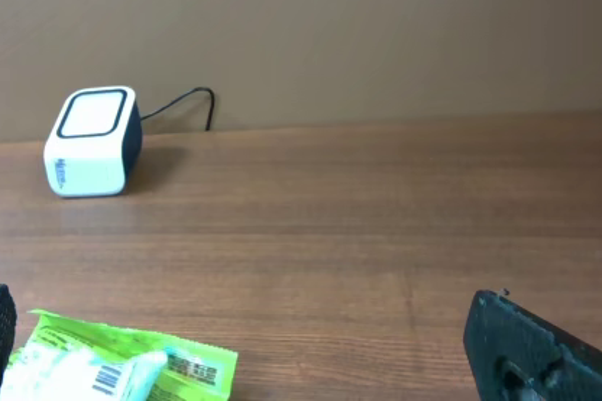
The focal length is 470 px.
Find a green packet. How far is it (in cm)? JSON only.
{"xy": [194, 380], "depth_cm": 26.5}
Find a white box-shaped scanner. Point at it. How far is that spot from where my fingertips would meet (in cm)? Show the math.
Where the fingertips would meet: pixel (239, 311), depth ≈ 9.5 cm
White box-shaped scanner: pixel (94, 139), depth ≈ 50.3 cm
Ahead = object depth - fingertip depth = 50.3 - 9.5 = 40.8 cm
Right of the fingertips ≈ -15.6 cm
Down from the fingertips ≈ -3.4 cm
Distance = sqrt(ahead^2 + right^2 + down^2) = sqrt(40.8^2 + (-15.6)^2 + (-3.4)^2) = 43.8 cm
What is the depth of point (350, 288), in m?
0.349
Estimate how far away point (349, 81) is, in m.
0.596
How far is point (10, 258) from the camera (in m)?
0.431
